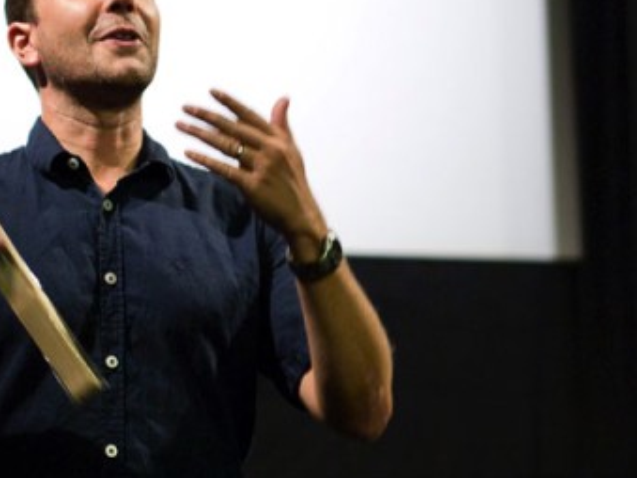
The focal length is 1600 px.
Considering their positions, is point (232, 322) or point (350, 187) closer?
point (232, 322)

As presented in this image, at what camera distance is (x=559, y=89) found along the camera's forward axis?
4968mm

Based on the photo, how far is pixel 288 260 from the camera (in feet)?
5.16

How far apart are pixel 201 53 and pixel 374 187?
0.64 metres

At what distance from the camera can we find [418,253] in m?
4.53

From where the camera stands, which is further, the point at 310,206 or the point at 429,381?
the point at 429,381

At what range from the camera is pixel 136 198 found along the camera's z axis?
163 centimetres

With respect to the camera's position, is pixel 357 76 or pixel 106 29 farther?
pixel 357 76

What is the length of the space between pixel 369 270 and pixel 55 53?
2896 millimetres

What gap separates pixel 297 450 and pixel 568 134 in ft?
4.43

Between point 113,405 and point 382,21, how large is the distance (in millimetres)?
3115

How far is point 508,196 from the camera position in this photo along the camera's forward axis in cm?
475

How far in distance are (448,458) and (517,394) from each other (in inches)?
12.2

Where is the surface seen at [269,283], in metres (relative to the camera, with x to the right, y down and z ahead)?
(-0.05, 0.05, 1.67)

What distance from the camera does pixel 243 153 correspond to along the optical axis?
1440 millimetres

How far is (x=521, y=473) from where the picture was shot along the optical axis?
4.73m

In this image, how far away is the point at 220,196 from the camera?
5.59 feet

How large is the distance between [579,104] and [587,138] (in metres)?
0.11

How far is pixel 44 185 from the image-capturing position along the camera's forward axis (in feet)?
5.38

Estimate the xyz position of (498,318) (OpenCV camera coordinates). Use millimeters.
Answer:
(539, 239, 4757)

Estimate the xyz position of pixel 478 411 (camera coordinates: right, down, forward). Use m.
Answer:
(0.47, 0.51, 4.69)
